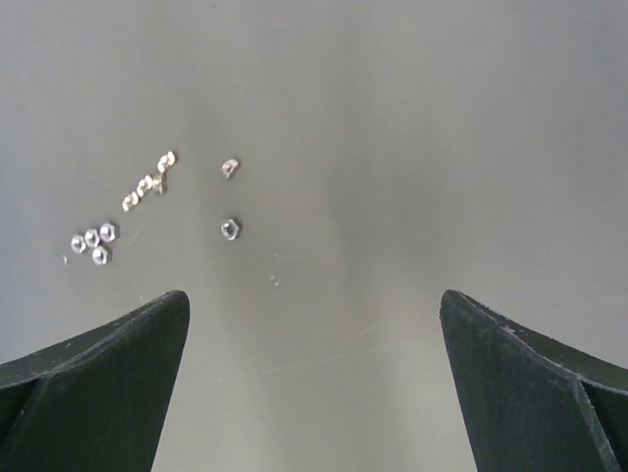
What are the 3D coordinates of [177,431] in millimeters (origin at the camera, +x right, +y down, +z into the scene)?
(-102, 146, 316)

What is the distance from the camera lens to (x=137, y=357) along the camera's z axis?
110mm

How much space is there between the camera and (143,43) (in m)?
0.309

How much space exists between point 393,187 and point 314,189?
5.1 cm

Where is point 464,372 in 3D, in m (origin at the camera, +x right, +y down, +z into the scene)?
(0.045, 0.040, 0.124)

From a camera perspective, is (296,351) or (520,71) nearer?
(520,71)

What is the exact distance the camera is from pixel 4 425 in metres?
0.066

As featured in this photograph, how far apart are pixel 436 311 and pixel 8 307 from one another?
1.163 ft

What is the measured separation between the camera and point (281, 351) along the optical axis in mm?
286

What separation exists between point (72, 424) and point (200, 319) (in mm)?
226

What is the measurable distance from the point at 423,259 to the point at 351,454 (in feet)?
0.447

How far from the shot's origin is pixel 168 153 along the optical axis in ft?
0.997

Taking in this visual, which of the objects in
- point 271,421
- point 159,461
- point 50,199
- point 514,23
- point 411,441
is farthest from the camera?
point 50,199

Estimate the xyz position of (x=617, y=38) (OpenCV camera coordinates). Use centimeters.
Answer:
(15.8, -10.3, 21.6)

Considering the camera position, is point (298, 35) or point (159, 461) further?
point (159, 461)

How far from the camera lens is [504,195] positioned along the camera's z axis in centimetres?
23.7

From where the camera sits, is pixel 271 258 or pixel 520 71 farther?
pixel 271 258

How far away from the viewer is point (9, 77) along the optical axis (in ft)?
1.153

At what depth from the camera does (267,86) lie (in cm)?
28.0

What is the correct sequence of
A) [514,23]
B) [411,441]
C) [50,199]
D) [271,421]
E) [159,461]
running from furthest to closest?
1. [50,199]
2. [159,461]
3. [271,421]
4. [411,441]
5. [514,23]

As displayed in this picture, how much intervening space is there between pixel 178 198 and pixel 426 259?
0.178 m

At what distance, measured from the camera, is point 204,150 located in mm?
297

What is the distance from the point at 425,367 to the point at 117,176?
25.8 centimetres
